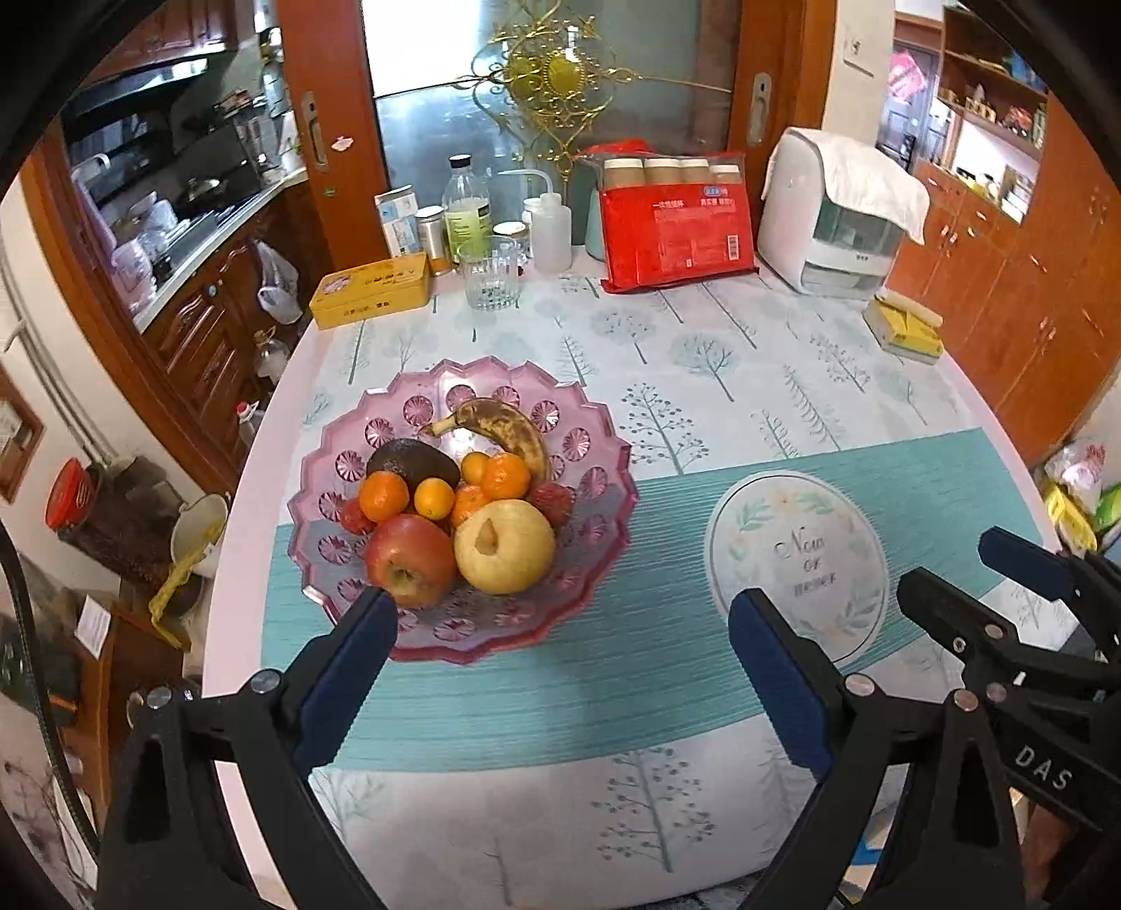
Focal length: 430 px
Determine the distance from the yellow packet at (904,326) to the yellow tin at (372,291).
The distance is about 83.8 centimeters.
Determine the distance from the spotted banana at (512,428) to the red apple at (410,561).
The distance is about 14.7 centimeters.
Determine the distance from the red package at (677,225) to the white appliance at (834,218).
The distance is about 27.4 centimeters.
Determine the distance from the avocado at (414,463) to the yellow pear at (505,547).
The distance is about 11.7 centimeters.
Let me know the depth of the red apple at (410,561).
27.3 centimeters, roughly.
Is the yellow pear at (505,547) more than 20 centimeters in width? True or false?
False
